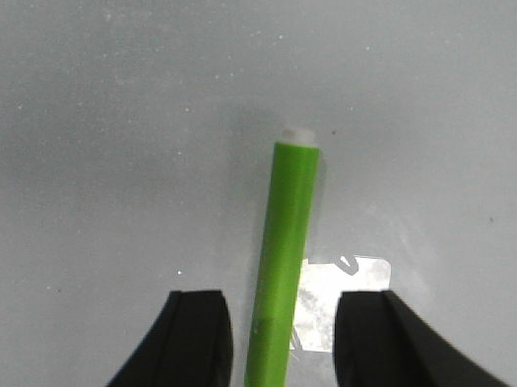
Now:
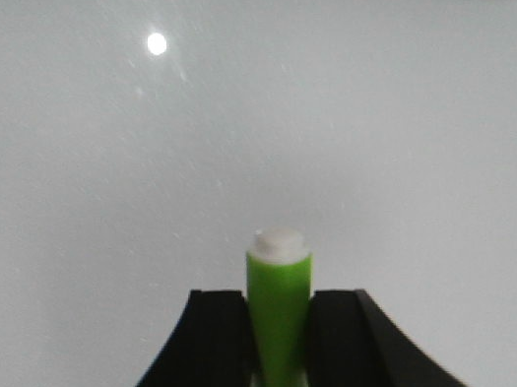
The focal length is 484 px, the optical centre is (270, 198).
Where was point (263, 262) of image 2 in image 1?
moved
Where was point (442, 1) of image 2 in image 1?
out of view
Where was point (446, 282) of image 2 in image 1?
[424, 10]
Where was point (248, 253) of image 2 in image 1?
moved
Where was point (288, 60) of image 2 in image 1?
out of view
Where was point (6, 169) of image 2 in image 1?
out of view
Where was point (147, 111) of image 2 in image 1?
out of view
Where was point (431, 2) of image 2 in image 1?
out of view
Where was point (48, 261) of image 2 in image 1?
out of view
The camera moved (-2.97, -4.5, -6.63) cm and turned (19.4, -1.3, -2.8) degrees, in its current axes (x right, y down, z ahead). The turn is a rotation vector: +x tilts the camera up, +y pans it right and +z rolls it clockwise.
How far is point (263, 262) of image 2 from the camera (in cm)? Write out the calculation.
Same point in image 1: it moved, so can't triangulate
Depth ≈ 10.6 cm
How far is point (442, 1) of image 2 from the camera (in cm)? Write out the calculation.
Same point in image 1: out of view, so can't triangulate
Depth ≈ 27.1 cm
